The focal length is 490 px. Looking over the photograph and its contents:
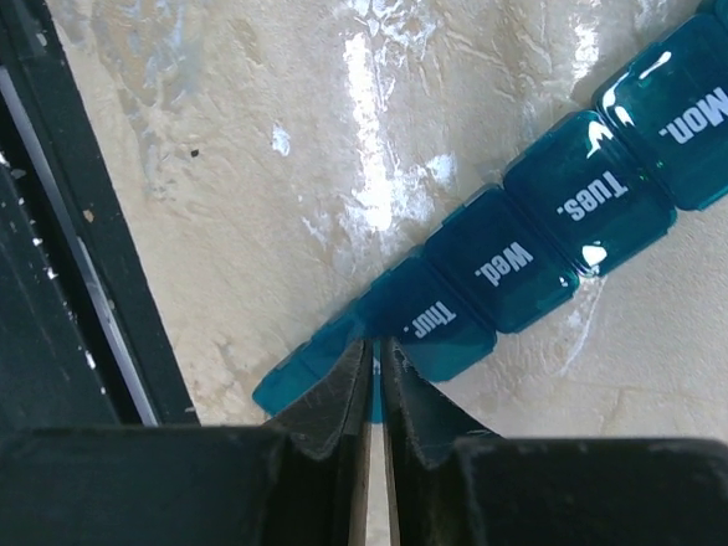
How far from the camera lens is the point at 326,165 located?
163 millimetres

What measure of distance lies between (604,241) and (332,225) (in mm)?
87

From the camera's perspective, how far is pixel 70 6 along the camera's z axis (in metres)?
0.164

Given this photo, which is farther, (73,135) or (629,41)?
(73,135)

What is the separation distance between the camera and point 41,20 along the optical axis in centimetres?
17.7

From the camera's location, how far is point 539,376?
173 millimetres

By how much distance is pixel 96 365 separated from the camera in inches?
8.74

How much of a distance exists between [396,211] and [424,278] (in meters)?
0.029

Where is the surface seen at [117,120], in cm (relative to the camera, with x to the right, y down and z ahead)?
(-8.7, -5.4, 17.6)

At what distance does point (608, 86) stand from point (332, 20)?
8.0 centimetres

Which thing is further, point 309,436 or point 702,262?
point 702,262

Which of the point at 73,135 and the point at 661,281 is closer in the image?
the point at 661,281

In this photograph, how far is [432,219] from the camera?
0.161 m

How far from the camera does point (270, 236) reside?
0.584ft

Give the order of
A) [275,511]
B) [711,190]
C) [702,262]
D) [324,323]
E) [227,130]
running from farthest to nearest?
1. [324,323]
2. [227,130]
3. [702,262]
4. [711,190]
5. [275,511]

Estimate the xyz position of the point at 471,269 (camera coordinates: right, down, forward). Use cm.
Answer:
(3.1, -0.1, 14.0)

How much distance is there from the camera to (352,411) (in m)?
0.088

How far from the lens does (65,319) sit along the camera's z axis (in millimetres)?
214

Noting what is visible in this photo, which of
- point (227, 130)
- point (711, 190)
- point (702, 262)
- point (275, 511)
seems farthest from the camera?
point (227, 130)

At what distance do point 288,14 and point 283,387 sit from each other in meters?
0.122

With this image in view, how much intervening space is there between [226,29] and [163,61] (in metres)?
0.026

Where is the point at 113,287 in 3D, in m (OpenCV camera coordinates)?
(-0.110, 0.006, 0.216)

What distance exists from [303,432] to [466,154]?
10.5 centimetres
